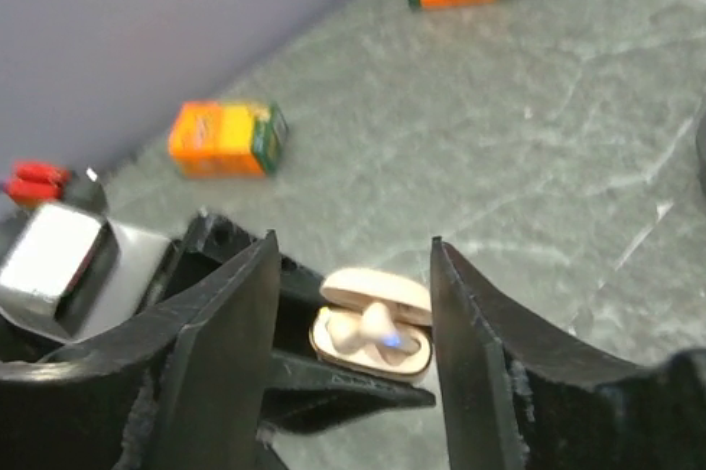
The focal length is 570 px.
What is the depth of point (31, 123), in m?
0.629
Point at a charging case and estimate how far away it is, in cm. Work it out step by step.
Position in the image: (350, 289)
Endpoints: (364, 371), (388, 274)
Size in the image = sqrt((388 - 364)**2 + (371 - 274)**2) = 100 px
Physical size ~ 4.2 cm
Depth = focal length * physical size / size in the image = 570 * 4.2 / 100 = 23.9 cm
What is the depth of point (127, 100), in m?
0.696
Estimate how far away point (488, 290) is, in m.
0.106
